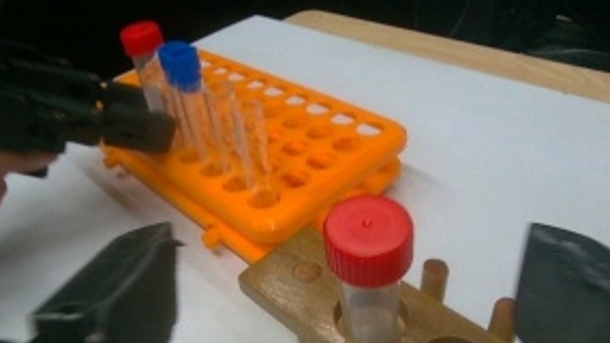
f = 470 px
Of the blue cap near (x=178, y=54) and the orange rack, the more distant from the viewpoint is the orange rack.
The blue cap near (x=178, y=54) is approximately 1.9 centimetres in width.
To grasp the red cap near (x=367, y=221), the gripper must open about 1.9 centimetres.
